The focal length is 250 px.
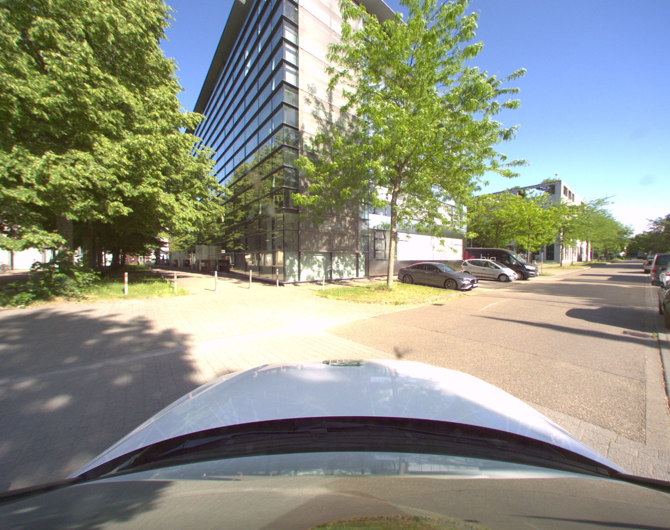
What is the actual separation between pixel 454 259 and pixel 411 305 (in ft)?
62.7

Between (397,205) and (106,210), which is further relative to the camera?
(397,205)

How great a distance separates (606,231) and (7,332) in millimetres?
83251

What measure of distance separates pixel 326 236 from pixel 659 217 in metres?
90.1

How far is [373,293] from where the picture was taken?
10.9m

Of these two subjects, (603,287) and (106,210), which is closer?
(106,210)

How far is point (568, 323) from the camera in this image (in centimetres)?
653

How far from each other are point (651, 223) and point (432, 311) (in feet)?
301

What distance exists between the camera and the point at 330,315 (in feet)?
24.3

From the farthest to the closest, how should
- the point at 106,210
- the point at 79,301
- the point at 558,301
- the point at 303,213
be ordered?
the point at 303,213 → the point at 558,301 → the point at 79,301 → the point at 106,210

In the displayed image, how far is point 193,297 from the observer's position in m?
9.58

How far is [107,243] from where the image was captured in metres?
19.9

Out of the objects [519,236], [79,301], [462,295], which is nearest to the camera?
[79,301]

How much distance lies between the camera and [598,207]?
5474cm

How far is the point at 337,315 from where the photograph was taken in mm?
7517

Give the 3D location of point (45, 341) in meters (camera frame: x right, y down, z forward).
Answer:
(-5.65, 1.48, 4.81)

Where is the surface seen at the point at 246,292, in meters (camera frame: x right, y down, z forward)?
(-4.05, 1.25, 10.85)

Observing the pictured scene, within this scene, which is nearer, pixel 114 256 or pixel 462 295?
pixel 462 295

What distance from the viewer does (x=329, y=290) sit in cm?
1118

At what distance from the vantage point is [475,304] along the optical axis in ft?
31.1

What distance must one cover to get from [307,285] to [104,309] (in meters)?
7.90

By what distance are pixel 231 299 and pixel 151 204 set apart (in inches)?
230

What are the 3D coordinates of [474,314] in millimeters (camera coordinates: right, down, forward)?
(4122, 1517, 7656)
